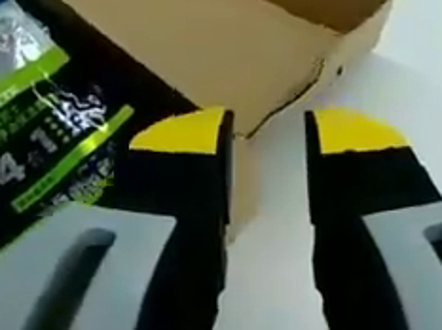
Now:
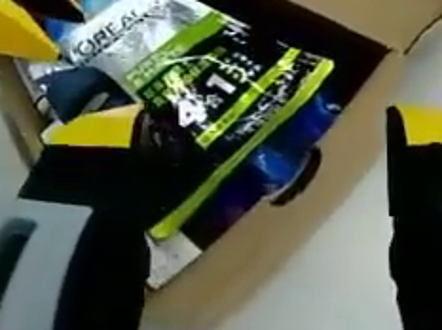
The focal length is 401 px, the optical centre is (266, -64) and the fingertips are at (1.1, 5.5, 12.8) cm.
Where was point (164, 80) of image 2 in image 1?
out of view
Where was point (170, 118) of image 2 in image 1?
out of view
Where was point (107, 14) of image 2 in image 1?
out of view
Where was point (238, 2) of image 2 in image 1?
[87, 39]
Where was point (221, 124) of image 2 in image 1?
[38, 188]
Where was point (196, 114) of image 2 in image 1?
[15, 172]
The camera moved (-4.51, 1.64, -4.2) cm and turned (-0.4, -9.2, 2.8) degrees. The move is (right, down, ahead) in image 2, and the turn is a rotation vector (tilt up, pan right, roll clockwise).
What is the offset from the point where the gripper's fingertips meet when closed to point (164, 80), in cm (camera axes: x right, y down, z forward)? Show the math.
Same point in image 1: out of view, so can't triangulate
Depth ≈ 19.9 cm
Right of the camera ≈ -5.5 cm
Down from the camera ≈ 7.7 cm
From the fingertips = (right, down, depth) − fingertips = (-5.5, 7.7, 19.9) − (1.1, 5.5, 12.8) = (-6.6, 2.2, 7.1) cm
Is that point where the fingertips would close? no
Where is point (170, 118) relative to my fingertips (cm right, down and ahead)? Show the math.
Same point in image 1: out of view, so can't triangulate
Depth ≈ 17.6 cm
Right of the camera ≈ -4.7 cm
Down from the camera ≈ 8.9 cm
From the fingertips = (right, down, depth) − fingertips = (-4.7, 8.9, 17.6) − (1.1, 5.5, 12.8) = (-5.8, 3.4, 4.8) cm
Is that point where the fingertips would close? no
